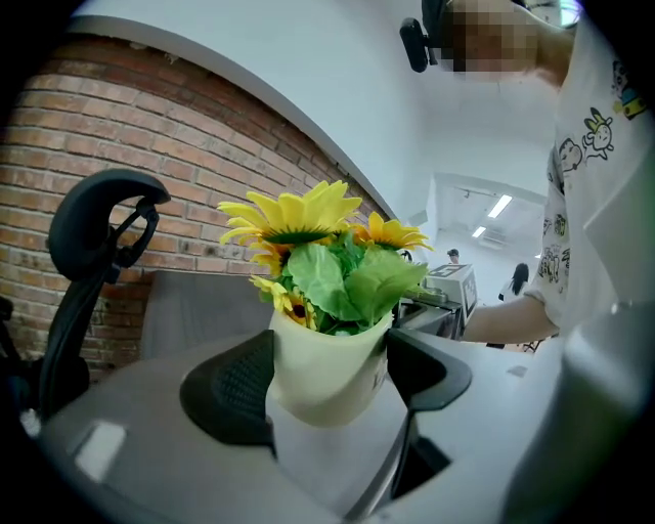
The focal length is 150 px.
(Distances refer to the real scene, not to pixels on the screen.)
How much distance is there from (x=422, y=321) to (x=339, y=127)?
76.6 cm

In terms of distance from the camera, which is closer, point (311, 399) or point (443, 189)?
point (311, 399)

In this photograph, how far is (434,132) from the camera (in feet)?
4.319

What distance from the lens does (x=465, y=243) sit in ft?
12.976

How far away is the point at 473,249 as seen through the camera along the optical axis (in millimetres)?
3779

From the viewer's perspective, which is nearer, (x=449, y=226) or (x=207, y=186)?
(x=207, y=186)

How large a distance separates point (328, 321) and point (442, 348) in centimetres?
5.5

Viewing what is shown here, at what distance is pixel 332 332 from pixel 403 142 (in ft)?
5.097

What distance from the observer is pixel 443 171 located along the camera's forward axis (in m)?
1.278

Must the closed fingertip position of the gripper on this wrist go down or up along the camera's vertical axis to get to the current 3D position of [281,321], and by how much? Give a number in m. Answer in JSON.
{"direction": "up", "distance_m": 0.020}

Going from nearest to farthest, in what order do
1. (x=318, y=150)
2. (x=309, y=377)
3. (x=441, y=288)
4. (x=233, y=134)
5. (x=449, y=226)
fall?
1. (x=309, y=377)
2. (x=441, y=288)
3. (x=233, y=134)
4. (x=318, y=150)
5. (x=449, y=226)

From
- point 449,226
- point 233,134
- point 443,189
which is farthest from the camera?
point 449,226

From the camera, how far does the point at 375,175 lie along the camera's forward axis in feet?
2.865

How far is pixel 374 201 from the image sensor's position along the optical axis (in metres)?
1.197

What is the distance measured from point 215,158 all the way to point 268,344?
0.600 metres

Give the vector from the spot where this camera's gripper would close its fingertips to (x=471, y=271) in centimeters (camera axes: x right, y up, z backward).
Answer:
(18.3, 3.6, -5.5)

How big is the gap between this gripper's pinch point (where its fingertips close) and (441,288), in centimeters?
15.3

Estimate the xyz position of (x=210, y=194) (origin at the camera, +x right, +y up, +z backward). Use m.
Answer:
(-0.397, 0.213, -0.419)

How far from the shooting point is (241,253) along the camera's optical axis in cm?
56.6

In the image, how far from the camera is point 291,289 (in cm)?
7.8

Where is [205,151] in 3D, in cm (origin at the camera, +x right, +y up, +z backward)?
(-39.8, 34.2, -35.4)

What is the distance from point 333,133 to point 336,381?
0.757 meters

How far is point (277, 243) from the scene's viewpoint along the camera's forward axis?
79 millimetres

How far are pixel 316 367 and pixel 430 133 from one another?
2.355 m

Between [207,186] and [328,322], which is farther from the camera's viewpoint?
[207,186]

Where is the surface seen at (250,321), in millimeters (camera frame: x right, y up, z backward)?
(-197, -157, -343)

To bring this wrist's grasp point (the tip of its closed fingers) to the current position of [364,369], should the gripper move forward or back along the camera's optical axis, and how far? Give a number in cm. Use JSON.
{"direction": "back", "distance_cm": 3.7}
